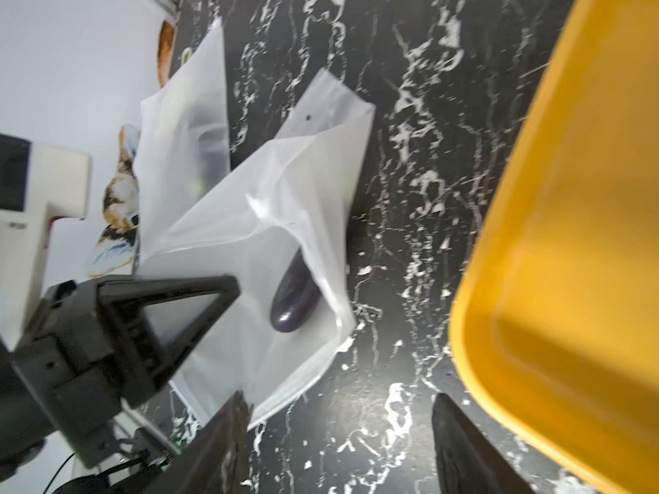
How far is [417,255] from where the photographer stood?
261 millimetres

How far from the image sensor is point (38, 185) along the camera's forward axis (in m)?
0.124

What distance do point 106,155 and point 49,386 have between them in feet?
1.891

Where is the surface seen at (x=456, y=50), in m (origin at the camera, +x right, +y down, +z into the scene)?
(0.122, -0.176, 0.263)

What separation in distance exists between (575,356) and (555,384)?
0.024 meters

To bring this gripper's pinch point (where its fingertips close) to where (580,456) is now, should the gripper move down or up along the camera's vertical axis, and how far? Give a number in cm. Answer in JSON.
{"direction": "down", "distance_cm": 5.2}

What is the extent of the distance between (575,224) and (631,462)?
0.139m

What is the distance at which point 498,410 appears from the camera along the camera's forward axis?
15.4 cm

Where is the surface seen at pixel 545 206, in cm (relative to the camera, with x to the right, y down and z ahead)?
(16.7, -2.9, 20.6)

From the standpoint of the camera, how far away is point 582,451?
0.476ft

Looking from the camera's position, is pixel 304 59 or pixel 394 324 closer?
pixel 394 324

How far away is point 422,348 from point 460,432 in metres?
0.191

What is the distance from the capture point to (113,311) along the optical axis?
0.150 m

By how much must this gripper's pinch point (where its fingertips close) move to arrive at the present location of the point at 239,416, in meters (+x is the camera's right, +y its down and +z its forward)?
(-0.033, -0.002, -0.006)

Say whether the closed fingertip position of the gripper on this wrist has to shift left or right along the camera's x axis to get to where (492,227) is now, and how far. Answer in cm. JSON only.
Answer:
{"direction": "right", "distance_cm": 9.7}

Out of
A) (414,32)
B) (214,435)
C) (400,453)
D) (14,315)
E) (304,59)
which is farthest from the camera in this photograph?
(304,59)

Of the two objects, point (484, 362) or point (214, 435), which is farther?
point (484, 362)

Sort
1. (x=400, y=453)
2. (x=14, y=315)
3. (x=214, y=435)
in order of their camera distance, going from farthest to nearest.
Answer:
(x=400, y=453) > (x=14, y=315) > (x=214, y=435)

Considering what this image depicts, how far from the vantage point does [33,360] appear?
0.120 m

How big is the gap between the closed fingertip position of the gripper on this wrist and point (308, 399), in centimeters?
24.0

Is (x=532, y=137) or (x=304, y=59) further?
(x=304, y=59)

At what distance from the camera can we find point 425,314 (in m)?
0.251

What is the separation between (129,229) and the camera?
1.996 feet

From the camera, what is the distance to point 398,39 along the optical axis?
0.297 m

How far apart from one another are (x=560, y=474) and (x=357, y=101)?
1.178 feet

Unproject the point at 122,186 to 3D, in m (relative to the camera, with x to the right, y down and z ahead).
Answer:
(-0.422, -0.114, 0.584)

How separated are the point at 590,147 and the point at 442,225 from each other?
0.376 feet
